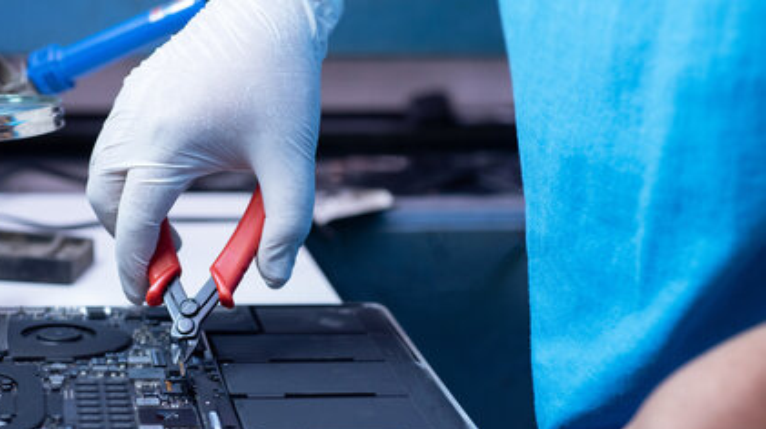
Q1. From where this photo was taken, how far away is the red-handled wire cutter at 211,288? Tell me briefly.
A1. Somewhere near 77.5 centimeters.

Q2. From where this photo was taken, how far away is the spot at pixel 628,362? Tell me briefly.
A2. Somewhere near 73.0 centimeters.

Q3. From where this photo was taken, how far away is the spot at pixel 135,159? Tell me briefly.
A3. Somewhere near 80.4 centimeters.

